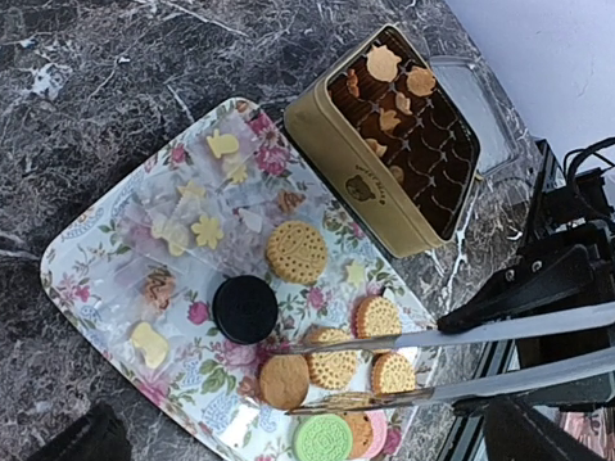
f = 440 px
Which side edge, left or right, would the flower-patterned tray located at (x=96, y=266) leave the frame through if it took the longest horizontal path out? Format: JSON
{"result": "right"}
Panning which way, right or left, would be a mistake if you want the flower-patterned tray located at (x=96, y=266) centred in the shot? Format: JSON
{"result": "right"}
